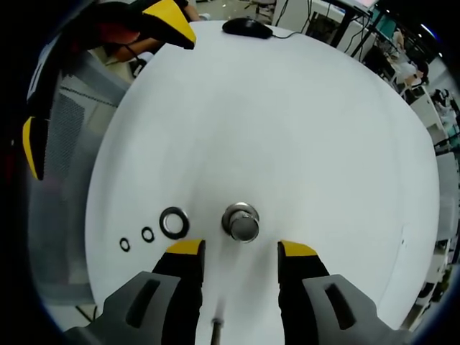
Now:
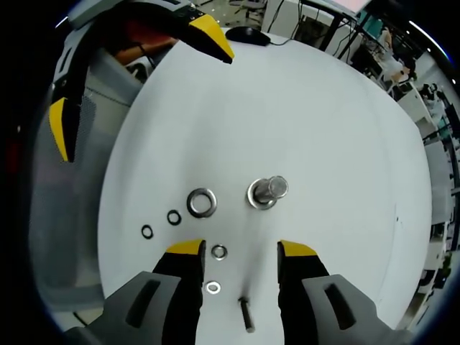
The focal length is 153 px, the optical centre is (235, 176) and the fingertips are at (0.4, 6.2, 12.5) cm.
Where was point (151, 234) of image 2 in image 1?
[128, 247]
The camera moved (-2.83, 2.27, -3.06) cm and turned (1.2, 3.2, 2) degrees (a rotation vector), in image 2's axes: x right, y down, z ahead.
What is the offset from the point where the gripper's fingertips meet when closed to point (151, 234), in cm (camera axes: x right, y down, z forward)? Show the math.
Match in image 1: (128, 247)
Lens distortion: too large to triangulate
Estimated depth ≈ 16.0 cm
Right of the camera ≈ -10.5 cm
Down from the camera ≈ 7.3 cm
From the fingertips = (right, down, depth) − fingertips = (-10.5, 7.3, 16.0) − (0.4, 6.2, 12.5) = (-10.9, 1.1, 3.5) cm
Between the fingers? no
